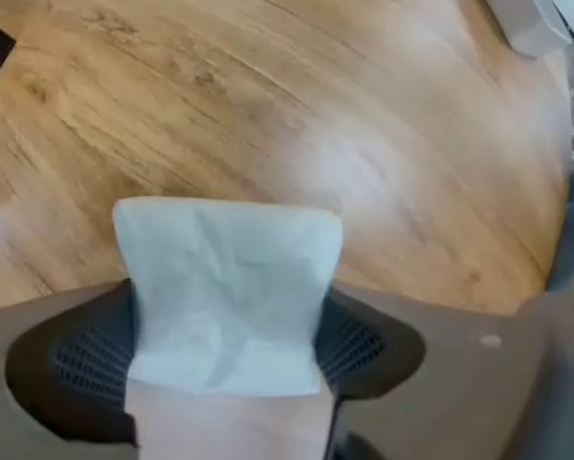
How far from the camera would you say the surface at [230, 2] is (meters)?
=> About 0.114 meters.
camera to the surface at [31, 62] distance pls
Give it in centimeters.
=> Looks like 7.6 centimeters.
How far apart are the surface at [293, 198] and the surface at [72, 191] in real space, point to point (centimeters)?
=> I get 16.3 centimeters.
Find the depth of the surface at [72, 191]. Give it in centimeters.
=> Depth: 11.3 centimeters.
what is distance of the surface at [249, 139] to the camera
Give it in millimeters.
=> I'd say 136 millimeters.
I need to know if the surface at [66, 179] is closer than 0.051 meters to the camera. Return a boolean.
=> false
